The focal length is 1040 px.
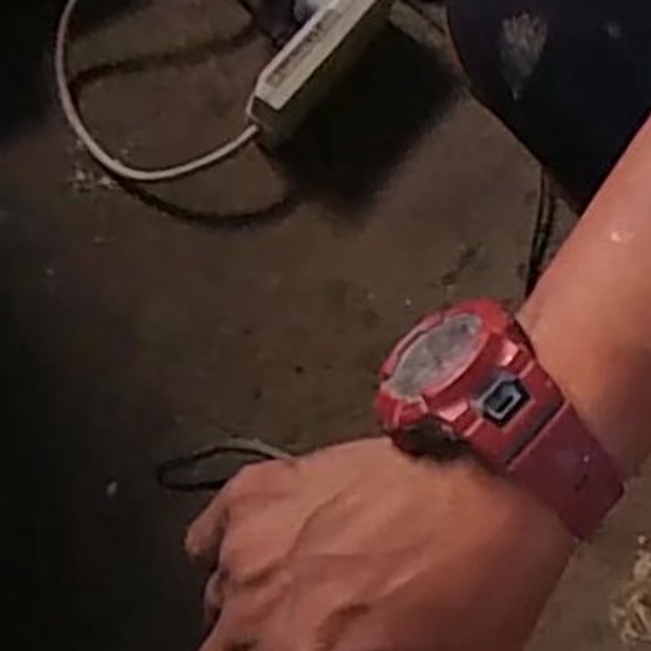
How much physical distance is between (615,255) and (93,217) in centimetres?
51.8

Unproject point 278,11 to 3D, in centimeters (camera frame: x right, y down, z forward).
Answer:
(-3.6, -23.8, 79.5)

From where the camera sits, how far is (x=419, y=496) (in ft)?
1.018

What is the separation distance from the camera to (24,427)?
680 millimetres

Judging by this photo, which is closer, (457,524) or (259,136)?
(457,524)

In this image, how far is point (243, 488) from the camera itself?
33.7 cm

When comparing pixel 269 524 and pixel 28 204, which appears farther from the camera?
pixel 28 204

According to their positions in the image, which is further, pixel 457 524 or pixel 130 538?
pixel 130 538

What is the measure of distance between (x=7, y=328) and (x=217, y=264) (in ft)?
0.488

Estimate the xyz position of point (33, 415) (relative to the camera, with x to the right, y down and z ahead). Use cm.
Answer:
(-19.1, 5.9, 68.5)

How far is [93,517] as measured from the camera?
66.2cm

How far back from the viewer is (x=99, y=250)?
74.7 cm

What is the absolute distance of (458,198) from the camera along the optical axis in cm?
75.8

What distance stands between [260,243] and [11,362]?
189mm

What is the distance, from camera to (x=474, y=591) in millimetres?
304

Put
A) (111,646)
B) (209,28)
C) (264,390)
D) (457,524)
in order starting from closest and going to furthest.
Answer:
(457,524)
(111,646)
(264,390)
(209,28)

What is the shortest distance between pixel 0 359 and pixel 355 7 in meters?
0.349

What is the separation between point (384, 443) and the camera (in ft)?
1.071

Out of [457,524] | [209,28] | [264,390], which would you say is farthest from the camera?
[209,28]

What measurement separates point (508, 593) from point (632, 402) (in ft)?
0.224

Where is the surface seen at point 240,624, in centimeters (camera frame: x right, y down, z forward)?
(-2.6, 9.1, 31.4)

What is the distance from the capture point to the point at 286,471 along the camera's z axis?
1.097ft

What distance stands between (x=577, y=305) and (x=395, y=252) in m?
0.434
